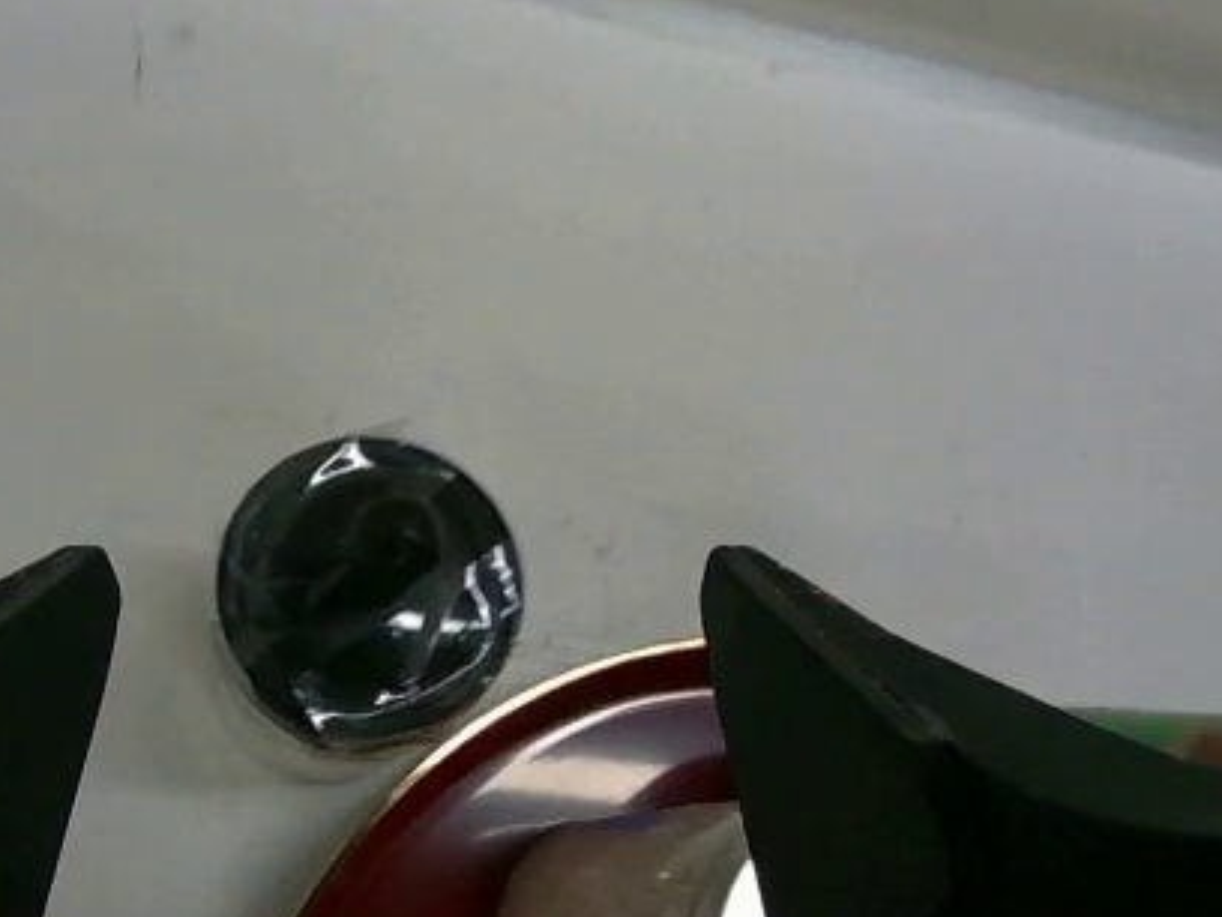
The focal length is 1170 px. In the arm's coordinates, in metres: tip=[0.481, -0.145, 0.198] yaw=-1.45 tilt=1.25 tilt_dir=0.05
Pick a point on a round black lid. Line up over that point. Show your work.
Round black lid: at (366, 564)
Spot straight below the gripper: (337, 676)
Offset right in the image ≈ 0.006 m
Offset up in the image ≈ 0.021 m
Image right, in the arm's axes = (cos(yaw), sin(yaw)) = (cos(-1.45), sin(-1.45)) = (0.121, -0.993)
Image up, in the arm's axes = (-sin(yaw), cos(yaw)) = (0.993, 0.121)
Move = offset right × image right + offset up × image up = 0.006 × (0.121, -0.993) + 0.021 × (0.993, 0.121) = (0.022, -0.003) m
Goal = tip + move = (0.481, -0.145) + (0.022, -0.003) = (0.503, -0.148) m
Length of the move = √(0.022² + (-0.003)²) = 0.022 m
Lined up before moving (within 0.02 m)? 0.022 ≥ 0.02, so no
